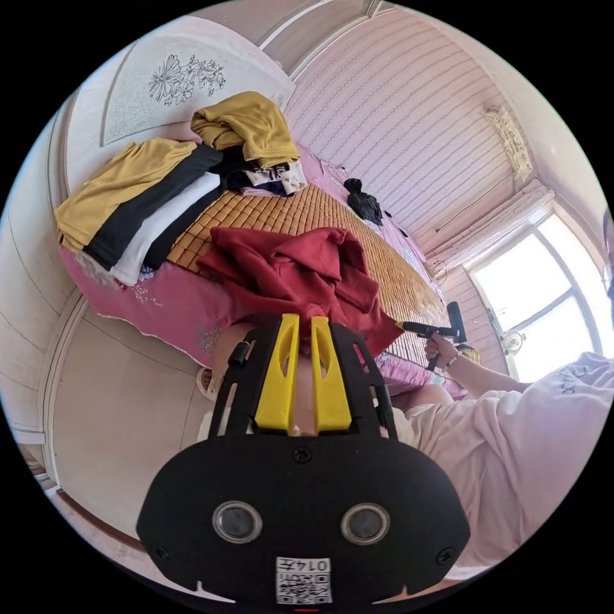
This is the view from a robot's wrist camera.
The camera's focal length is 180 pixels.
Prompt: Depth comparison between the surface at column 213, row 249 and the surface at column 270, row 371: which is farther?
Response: surface at column 213, row 249

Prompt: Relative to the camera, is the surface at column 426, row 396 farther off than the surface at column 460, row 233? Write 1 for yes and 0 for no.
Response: 0

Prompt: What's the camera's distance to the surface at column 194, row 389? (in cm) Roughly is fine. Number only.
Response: 50

